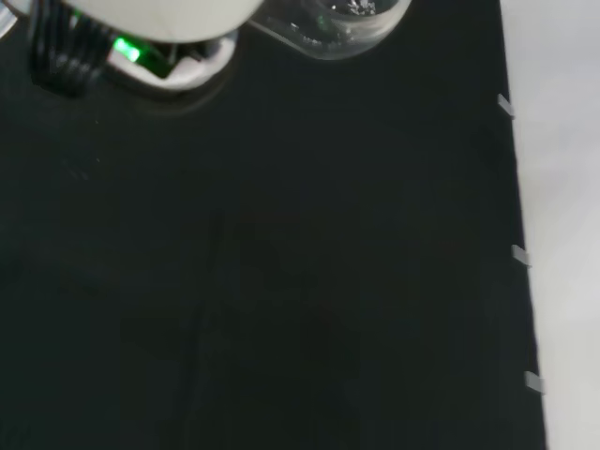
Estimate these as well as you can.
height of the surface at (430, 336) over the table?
Its height is 0.0 cm.
